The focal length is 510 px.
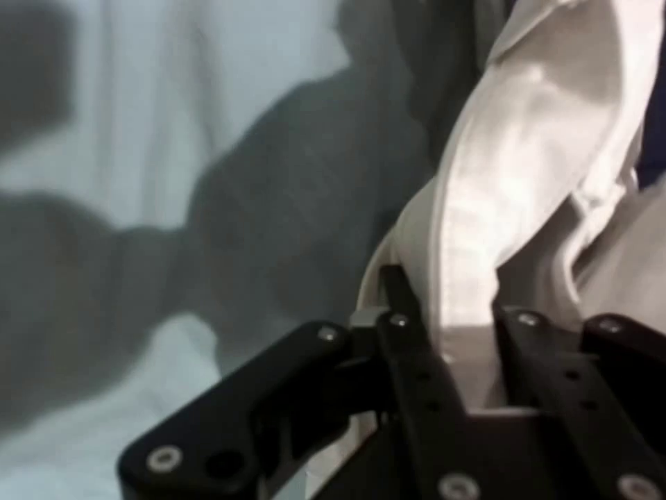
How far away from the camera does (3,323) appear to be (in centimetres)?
19.0

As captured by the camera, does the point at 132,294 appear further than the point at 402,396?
Yes

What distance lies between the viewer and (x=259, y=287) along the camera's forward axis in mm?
236

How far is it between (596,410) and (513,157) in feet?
0.26

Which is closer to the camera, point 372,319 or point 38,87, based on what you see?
point 372,319

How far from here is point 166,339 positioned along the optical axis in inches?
8.68

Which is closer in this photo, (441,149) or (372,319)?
(372,319)

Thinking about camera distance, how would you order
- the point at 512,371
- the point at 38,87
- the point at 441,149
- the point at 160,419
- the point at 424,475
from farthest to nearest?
the point at 441,149 > the point at 160,419 > the point at 38,87 > the point at 512,371 > the point at 424,475

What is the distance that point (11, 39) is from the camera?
0.574 ft

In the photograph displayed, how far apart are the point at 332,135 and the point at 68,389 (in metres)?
0.15

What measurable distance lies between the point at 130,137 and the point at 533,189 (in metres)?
0.15

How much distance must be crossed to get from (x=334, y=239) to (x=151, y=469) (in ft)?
0.57

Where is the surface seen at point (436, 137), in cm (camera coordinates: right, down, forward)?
(5.3, -5.8, 26.1)

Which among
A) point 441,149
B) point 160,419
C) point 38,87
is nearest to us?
point 38,87

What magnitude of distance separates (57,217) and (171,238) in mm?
42

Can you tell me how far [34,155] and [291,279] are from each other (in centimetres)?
11.5

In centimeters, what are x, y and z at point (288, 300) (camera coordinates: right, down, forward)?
(-2.1, 2.4, 24.4)

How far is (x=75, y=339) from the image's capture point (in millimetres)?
203

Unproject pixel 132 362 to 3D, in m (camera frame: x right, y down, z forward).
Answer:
(-0.085, 0.048, 0.216)

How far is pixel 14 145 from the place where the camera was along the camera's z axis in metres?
0.18

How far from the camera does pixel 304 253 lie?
0.24 metres

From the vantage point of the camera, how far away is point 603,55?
5.70 inches

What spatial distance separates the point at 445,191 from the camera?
0.14 metres
